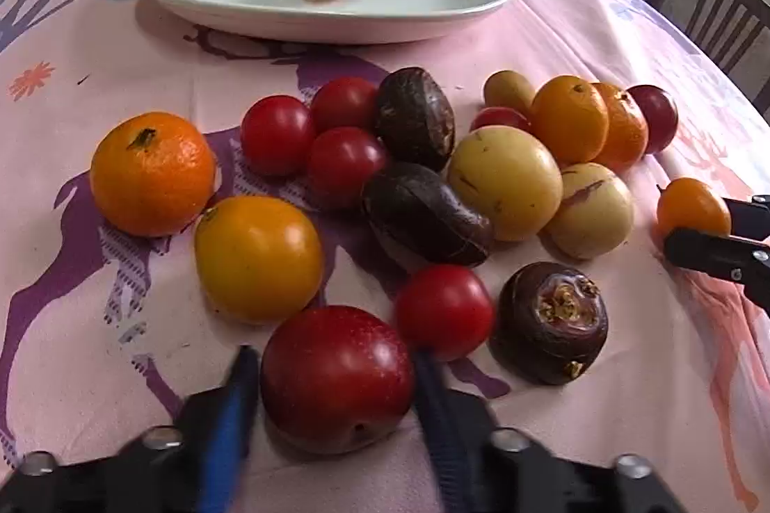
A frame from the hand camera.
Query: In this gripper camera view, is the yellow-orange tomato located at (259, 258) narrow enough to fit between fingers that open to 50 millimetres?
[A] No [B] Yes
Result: B
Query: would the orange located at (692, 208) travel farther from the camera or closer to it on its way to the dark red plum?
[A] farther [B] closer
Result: B
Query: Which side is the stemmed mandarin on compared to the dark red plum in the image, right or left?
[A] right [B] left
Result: B
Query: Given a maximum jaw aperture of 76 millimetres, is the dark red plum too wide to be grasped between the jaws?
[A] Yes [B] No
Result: B
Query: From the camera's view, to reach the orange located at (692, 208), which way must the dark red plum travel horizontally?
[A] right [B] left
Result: A
